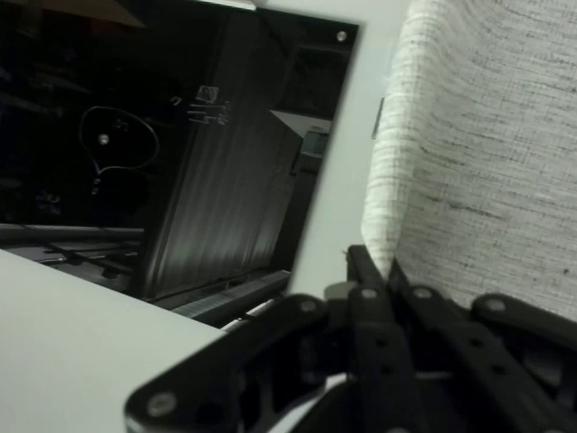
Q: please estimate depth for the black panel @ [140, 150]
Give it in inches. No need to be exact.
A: It's about 53 inches away.
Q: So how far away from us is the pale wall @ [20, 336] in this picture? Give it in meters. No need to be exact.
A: 1.41 meters or so.
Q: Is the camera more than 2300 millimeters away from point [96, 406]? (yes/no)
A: No.
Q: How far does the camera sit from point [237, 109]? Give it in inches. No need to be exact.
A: 52 inches.
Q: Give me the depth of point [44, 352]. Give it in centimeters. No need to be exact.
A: 139 centimeters from the camera.
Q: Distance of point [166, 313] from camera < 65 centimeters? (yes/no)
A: No.
